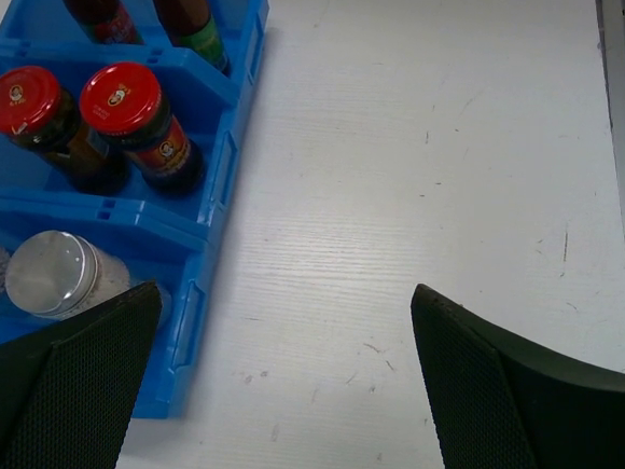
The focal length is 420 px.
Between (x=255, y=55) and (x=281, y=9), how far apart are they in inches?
4.06

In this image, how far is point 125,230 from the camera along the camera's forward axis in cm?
34.0

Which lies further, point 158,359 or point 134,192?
point 134,192

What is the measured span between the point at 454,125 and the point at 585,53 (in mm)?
176

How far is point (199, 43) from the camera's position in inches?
17.15

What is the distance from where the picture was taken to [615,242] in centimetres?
40.7

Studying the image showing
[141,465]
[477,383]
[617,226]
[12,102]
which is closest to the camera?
[477,383]

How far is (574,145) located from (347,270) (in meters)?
0.27

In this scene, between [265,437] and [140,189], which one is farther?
[140,189]

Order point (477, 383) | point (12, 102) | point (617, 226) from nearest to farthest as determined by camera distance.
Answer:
point (477, 383) < point (12, 102) < point (617, 226)

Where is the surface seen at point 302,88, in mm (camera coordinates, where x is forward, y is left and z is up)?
(493, 12, 169)

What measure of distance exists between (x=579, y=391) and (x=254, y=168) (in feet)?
1.40

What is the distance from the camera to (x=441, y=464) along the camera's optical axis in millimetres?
353

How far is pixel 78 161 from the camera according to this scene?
394 mm

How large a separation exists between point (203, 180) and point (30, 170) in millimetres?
187

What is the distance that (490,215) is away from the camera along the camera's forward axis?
425mm

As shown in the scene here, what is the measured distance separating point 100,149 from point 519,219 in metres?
0.42

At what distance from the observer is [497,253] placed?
16.18 inches

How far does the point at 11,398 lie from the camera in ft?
0.24

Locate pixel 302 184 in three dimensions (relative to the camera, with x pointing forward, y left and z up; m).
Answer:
(0.451, 0.011, 0.053)

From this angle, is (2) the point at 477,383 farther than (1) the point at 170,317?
No

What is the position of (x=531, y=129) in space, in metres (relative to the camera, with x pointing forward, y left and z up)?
(0.454, -0.233, 0.111)

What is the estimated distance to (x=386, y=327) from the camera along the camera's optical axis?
1.296 ft
